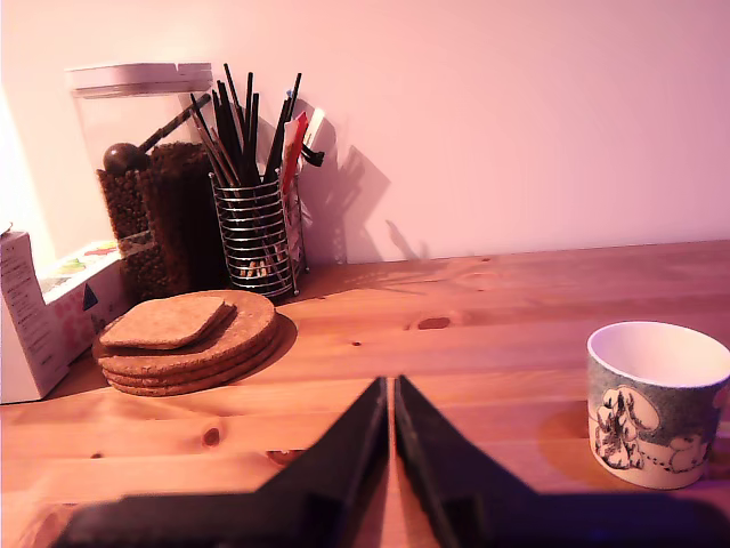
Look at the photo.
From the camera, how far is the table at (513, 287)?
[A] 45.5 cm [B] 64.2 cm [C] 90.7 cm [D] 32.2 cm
B
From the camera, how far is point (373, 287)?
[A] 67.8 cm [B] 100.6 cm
A
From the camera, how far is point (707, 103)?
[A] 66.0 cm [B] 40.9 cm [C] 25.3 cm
A
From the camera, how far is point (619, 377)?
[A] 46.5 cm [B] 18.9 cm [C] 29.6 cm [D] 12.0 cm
C
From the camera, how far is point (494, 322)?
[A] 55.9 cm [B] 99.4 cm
A
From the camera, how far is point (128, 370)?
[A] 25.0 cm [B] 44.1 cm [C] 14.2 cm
B
